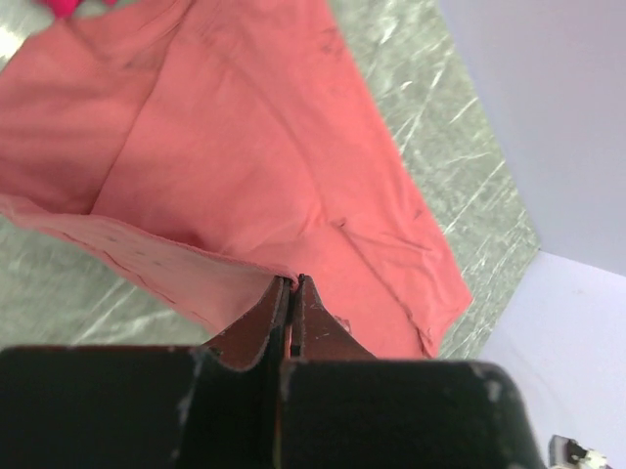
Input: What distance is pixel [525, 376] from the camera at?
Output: 0.776 m
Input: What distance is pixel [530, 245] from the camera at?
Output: 0.803 m
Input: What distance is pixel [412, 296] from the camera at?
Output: 0.569 m
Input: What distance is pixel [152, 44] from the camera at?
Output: 0.266 m
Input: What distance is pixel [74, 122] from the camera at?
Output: 0.252 m
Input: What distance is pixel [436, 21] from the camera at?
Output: 0.430 m
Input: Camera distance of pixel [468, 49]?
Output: 0.459 m
